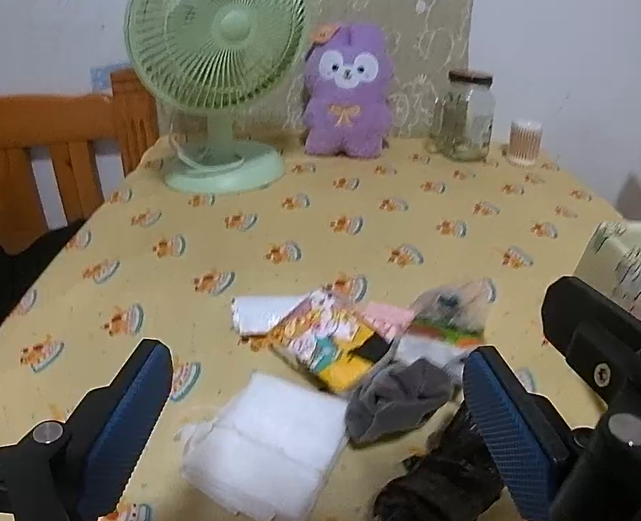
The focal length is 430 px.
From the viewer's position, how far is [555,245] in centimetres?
43.3

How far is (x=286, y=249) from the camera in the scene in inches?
16.64

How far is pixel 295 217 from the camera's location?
0.482 metres

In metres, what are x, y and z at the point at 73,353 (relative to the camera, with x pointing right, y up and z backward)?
(-0.188, -0.075, -0.287)

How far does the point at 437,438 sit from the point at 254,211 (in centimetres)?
33.4

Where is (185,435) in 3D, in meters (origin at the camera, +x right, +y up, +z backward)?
(-0.073, -0.098, -0.216)

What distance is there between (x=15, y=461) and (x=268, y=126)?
0.727m

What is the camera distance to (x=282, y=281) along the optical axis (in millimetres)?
379

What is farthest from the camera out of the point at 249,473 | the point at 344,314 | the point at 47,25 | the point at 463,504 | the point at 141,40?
the point at 47,25

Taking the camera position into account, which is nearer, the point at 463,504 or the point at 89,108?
the point at 463,504

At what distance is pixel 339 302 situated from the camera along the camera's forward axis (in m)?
0.293

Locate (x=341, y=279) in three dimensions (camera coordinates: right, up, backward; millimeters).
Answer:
(19, -17, -383)

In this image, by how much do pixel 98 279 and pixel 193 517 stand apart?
0.831ft

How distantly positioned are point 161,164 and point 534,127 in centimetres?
59.7

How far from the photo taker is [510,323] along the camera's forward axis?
1.077 feet

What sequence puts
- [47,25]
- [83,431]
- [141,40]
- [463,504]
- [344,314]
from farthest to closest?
1. [47,25]
2. [141,40]
3. [344,314]
4. [463,504]
5. [83,431]

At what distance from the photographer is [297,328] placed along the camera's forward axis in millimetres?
281

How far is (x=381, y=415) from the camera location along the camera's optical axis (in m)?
0.210

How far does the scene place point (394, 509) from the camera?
175 millimetres

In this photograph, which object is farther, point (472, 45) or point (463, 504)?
point (472, 45)

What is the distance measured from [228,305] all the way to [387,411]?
0.594ft

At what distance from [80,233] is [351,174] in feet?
1.201

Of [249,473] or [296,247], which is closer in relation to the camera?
[249,473]
